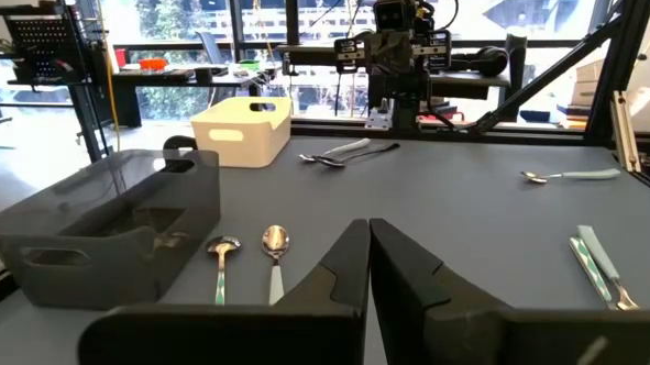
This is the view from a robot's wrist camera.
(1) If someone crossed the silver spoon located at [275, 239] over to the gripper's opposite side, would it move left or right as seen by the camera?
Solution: Right.
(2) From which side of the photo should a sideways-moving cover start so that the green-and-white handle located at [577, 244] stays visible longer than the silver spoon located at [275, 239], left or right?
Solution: Left.
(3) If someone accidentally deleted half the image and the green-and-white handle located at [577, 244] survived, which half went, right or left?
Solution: Left.
